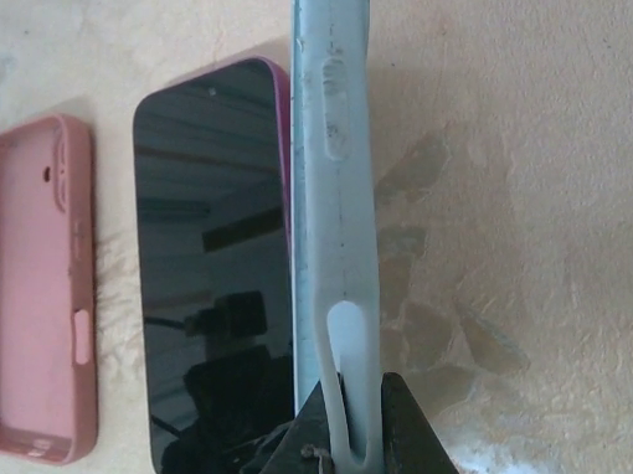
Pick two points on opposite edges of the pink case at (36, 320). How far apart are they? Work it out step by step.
Physical size ~ 15.3 cm
Opposite edges: (36, 120), (36, 459)
Size in pixels = 459 - 120 = 339 px
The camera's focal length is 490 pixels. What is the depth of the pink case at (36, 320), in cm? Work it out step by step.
Distance from the camera = focal length * physical size / size in pixels = 490 * 15.3 / 339 = 22.1 cm
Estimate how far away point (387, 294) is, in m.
0.149
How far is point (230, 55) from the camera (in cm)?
18.4
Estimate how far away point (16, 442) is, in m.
0.226
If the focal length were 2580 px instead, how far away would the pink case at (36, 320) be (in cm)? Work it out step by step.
Distance from the camera = focal length * physical size / size in pixels = 2580 * 15.3 / 339 = 116.4 cm
